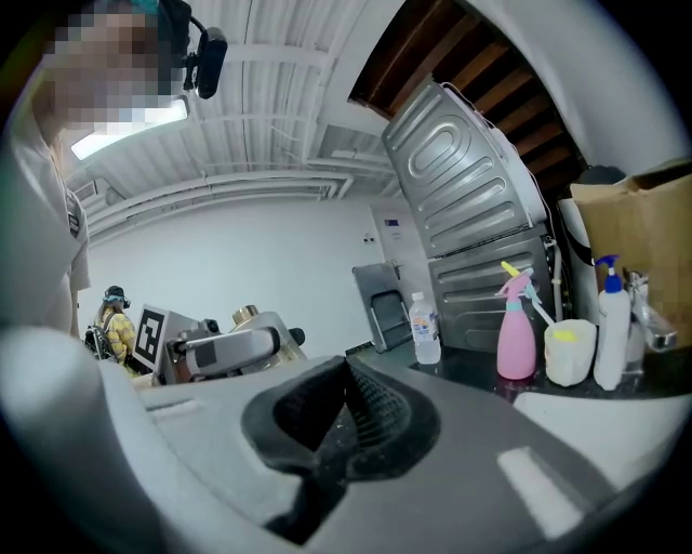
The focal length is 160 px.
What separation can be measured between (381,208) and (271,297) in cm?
220.6

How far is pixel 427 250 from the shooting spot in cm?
75.0

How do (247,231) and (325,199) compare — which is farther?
(325,199)

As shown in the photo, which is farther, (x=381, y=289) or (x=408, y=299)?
(x=408, y=299)

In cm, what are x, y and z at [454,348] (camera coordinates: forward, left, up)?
(42.6, -33.0, -22.5)

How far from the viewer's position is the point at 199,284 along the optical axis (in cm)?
154.2

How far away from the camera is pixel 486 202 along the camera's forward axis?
0.461 m

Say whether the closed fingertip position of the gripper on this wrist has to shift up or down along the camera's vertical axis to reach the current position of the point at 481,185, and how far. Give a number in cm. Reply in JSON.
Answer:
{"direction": "up", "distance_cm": 38.8}

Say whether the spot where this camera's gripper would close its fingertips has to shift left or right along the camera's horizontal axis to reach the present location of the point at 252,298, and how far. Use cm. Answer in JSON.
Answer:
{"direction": "left", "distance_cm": 109.6}

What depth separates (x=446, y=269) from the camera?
2.239ft

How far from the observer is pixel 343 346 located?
1.978 meters

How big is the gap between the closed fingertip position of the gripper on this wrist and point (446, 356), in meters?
0.455

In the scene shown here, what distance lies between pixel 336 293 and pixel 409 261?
1367 millimetres

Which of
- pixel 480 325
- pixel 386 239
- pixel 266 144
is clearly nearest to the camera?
pixel 480 325

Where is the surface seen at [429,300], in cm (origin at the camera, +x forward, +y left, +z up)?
(259.6, -140.5, -41.4)

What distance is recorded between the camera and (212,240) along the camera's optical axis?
167.9cm

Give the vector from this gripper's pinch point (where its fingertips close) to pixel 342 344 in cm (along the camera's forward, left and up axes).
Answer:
(187.4, 5.7, -81.9)

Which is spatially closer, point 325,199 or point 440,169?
point 440,169

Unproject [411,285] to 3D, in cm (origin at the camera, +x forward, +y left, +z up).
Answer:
(253.3, -103.5, -14.7)

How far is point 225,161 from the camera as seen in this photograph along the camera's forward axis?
57.38 inches

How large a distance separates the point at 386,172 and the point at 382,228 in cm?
86.6

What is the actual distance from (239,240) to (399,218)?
254.7 centimetres

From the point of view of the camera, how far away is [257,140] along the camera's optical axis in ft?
4.479

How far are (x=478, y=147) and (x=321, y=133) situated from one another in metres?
1.563

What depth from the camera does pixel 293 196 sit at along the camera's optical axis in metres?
2.156

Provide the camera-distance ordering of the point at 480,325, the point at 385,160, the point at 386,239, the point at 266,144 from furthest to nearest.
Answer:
the point at 386,239, the point at 385,160, the point at 266,144, the point at 480,325

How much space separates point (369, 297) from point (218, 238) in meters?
2.028
